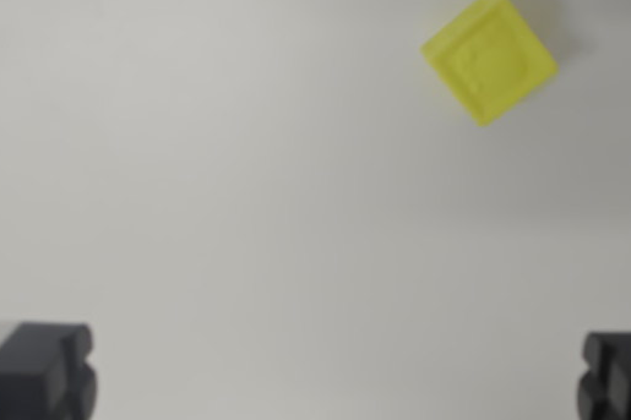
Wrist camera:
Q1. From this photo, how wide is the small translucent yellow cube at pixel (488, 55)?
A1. 5.3 cm.

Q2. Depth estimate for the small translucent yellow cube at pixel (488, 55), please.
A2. 35.7 cm.

